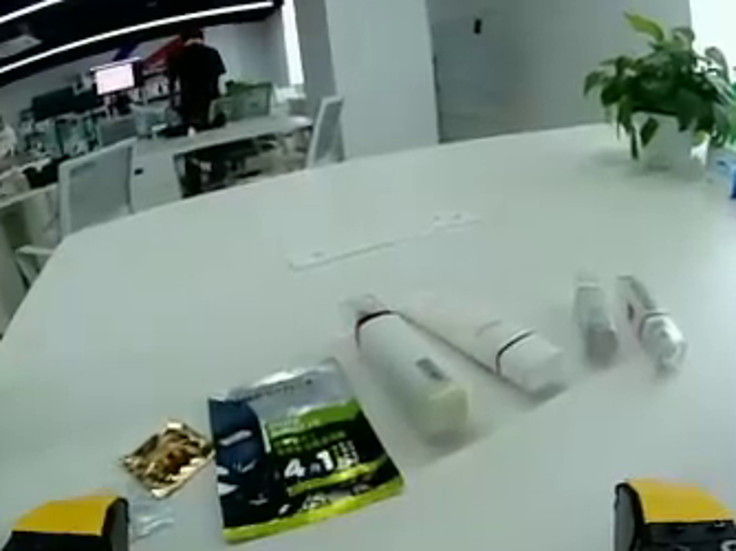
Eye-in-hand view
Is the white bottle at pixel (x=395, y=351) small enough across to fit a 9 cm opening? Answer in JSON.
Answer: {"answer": true}
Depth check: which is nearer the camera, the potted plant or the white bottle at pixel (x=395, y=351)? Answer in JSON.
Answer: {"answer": "white bottle"}
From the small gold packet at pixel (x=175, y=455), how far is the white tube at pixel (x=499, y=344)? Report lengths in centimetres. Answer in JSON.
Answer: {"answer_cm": 26.6}
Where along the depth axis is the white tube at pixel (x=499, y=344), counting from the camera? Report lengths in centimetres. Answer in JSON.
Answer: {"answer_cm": 35.8}
